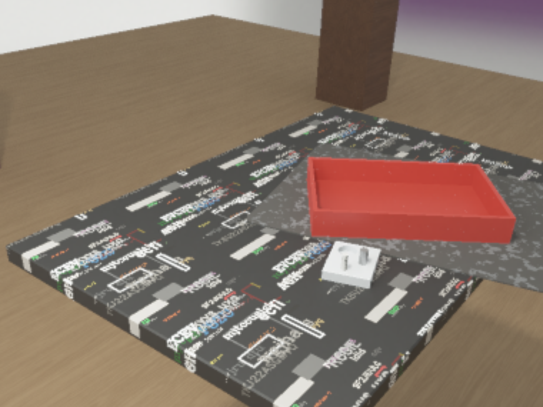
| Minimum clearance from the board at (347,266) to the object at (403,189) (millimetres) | 29 |
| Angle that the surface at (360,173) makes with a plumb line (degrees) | 2 |
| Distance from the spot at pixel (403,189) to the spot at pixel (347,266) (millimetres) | 274 |
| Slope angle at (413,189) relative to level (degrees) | 2 |
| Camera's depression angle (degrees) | 27 |
